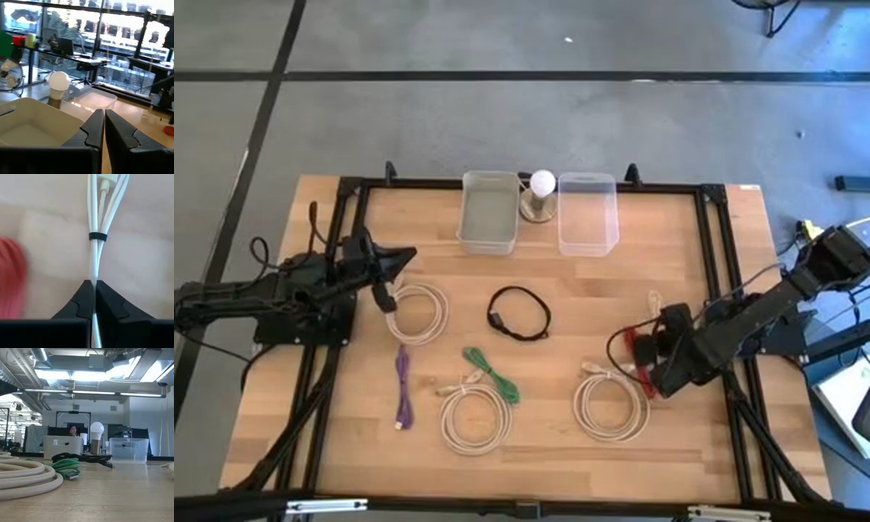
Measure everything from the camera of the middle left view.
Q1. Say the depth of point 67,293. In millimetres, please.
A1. It's about 119 millimetres away.

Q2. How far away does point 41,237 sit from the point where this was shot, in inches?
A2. Estimated at 4.9 inches.

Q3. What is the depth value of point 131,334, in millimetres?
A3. Around 50 millimetres.

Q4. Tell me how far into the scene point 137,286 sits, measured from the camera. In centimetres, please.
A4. About 12.0 centimetres from the camera.

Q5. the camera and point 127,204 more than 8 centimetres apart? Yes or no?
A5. yes

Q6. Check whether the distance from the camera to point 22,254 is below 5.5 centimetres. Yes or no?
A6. no

